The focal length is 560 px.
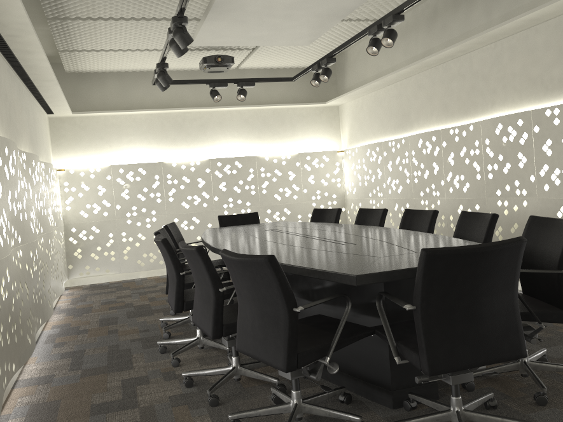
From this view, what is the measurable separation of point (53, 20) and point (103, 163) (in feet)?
8.12

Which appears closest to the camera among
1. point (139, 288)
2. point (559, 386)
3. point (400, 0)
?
point (559, 386)

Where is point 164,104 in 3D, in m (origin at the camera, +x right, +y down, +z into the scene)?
(-1.46, -1.33, 7.02)

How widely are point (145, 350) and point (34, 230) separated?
1.21 m

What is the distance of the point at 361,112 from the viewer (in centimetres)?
705

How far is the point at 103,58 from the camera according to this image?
5.92 meters

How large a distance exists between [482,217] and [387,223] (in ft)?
10.6

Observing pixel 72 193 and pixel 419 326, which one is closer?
pixel 419 326

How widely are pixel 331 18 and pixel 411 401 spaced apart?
2671mm

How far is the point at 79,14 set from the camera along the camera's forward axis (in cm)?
447

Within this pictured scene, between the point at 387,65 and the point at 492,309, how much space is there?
15.5 feet

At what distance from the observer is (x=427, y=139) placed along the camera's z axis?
5499 mm

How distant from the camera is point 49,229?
5028mm

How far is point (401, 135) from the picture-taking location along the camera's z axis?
614cm

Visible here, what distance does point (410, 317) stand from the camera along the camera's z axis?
8.11 feet

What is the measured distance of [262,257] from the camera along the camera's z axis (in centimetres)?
209

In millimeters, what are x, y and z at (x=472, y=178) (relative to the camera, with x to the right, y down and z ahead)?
(1657, -284, 4883)

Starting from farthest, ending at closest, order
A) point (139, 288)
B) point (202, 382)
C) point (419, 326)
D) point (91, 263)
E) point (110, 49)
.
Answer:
point (91, 263), point (139, 288), point (110, 49), point (202, 382), point (419, 326)

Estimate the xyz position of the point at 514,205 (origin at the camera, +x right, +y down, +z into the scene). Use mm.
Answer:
(1835, -43, 4452)

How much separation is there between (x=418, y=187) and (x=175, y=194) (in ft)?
9.69

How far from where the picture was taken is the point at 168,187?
22.7 ft

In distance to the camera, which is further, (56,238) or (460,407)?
(56,238)

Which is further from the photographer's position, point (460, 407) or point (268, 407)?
point (268, 407)
